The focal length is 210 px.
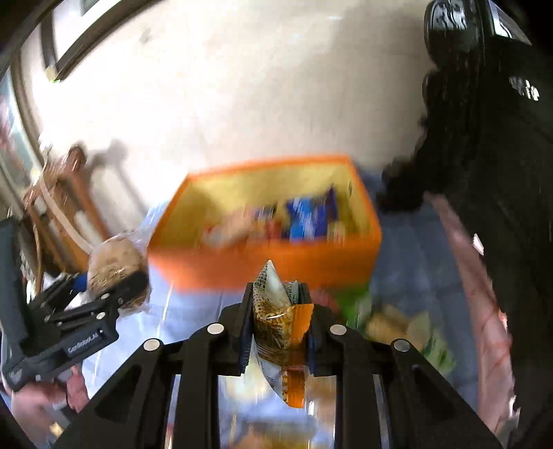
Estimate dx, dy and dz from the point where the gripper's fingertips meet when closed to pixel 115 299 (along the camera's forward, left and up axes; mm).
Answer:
(3, 135, -17)

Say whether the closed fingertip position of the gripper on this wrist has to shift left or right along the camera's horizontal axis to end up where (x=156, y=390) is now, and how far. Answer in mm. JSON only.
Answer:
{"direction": "left", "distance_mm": 41}

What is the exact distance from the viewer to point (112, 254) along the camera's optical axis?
15.4cm

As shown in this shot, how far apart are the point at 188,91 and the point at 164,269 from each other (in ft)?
1.129

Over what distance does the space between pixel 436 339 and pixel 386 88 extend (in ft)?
1.412

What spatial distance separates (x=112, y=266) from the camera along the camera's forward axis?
147mm

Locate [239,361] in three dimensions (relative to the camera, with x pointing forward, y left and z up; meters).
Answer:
(0.066, 0.014, -0.045)

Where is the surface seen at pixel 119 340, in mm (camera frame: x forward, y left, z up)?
(277, 296, -197)

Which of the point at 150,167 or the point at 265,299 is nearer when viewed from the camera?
the point at 265,299

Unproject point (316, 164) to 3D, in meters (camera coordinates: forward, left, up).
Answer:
(0.384, -0.072, 0.132)

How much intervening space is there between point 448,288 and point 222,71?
0.553m

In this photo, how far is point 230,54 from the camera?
0.278 meters

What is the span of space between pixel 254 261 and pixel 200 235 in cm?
21.0

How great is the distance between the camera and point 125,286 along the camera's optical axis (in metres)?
0.145

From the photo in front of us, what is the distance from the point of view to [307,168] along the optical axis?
0.389m

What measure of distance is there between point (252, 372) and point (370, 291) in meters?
0.206

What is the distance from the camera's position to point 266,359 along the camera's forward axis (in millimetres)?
93

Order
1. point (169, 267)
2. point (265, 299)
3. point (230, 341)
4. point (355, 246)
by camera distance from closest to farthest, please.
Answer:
point (230, 341) → point (265, 299) → point (355, 246) → point (169, 267)

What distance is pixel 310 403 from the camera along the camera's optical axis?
17.5 cm

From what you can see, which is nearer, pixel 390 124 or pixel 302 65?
pixel 302 65

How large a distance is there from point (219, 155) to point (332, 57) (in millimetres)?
314

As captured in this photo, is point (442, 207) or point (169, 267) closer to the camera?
point (169, 267)

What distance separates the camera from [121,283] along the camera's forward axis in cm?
14.2

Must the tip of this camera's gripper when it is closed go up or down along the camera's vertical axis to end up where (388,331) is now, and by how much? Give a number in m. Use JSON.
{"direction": "down", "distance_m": 0.088}

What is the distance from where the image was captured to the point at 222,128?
39.2 centimetres

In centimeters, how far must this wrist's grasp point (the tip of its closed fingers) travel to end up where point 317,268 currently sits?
14.4

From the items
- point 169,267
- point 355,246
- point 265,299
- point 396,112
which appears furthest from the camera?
point 396,112
